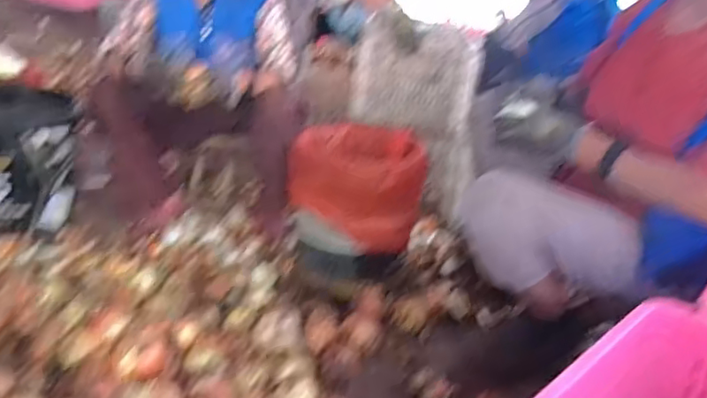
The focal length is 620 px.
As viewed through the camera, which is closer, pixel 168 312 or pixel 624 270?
pixel 624 270

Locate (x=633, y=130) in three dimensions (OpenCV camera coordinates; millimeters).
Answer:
(520, -127, 1154)

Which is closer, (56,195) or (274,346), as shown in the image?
(274,346)

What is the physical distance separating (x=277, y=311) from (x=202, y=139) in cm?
87.5

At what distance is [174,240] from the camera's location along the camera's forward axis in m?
1.60

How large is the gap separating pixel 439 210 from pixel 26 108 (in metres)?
1.18

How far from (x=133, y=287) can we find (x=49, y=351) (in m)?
0.22

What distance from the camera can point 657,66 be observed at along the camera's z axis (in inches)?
43.14

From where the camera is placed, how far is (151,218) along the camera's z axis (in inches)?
66.64

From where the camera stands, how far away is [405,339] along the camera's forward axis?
4.410 feet

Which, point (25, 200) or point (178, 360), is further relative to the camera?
point (25, 200)

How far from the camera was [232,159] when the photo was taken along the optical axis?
2014mm

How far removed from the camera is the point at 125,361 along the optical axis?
40.37 inches

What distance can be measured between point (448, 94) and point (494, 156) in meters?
0.53

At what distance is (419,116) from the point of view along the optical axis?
1901 millimetres

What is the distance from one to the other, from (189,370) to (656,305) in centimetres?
76.2

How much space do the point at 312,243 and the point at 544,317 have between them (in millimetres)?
554

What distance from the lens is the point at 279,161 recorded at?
163.5cm

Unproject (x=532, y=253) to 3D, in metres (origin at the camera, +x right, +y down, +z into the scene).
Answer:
(0.304, 0.092, 1.056)

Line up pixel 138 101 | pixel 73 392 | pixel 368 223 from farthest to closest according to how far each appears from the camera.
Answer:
pixel 138 101
pixel 368 223
pixel 73 392

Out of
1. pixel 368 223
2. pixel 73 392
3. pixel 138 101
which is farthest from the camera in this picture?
pixel 138 101

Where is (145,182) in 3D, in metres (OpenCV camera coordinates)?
(-0.559, -0.044, 1.668)

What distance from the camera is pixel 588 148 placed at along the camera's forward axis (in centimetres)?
112.0
